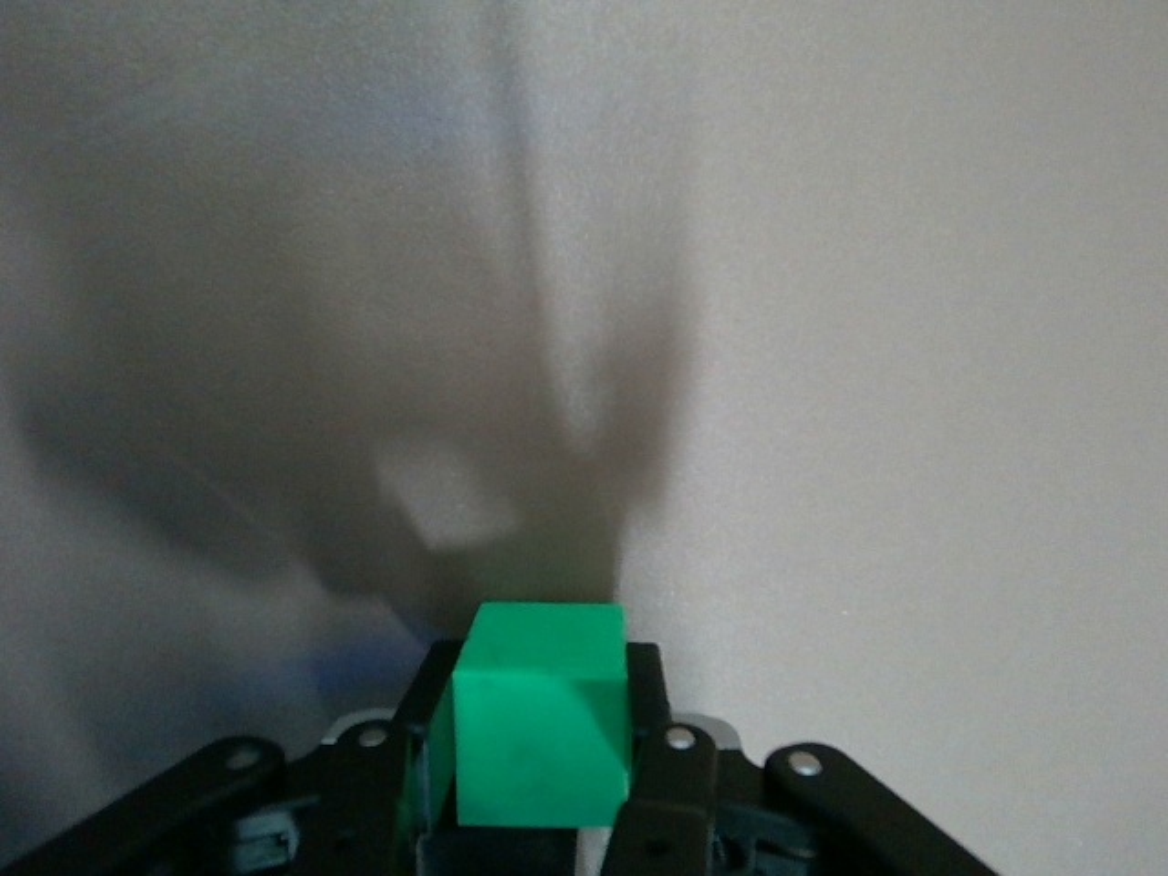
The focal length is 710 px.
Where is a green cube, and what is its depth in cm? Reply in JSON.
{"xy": [541, 734], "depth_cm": 13.2}
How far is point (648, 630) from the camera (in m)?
0.18
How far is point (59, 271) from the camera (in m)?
0.13
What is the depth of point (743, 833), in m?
0.11
